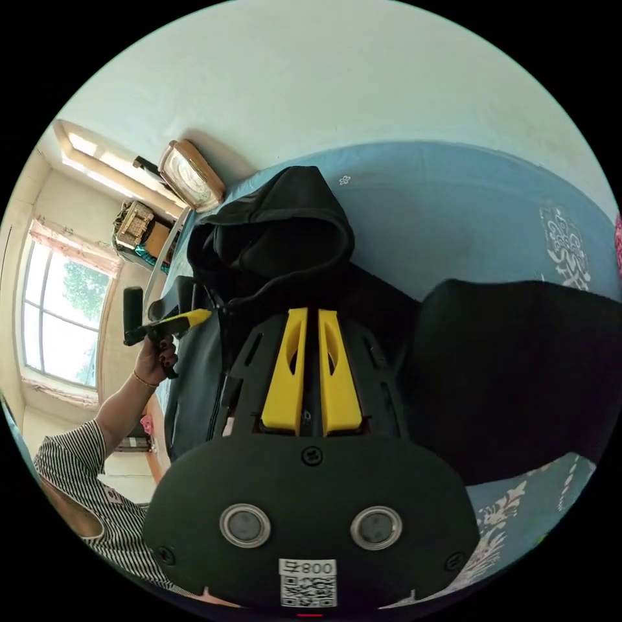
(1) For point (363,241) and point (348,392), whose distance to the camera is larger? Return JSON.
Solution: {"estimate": "point (363,241)"}
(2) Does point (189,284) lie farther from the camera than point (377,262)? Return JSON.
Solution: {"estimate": true}
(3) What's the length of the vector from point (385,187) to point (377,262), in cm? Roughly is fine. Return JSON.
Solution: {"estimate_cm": 14}
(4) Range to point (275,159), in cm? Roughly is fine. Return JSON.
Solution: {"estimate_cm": 42}
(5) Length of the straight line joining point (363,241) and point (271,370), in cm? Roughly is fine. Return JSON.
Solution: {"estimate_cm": 21}
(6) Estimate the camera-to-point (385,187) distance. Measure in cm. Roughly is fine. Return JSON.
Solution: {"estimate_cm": 23}
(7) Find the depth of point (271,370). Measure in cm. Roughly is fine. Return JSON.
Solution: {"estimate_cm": 8}
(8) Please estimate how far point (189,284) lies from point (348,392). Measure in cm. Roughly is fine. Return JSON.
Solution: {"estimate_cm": 58}
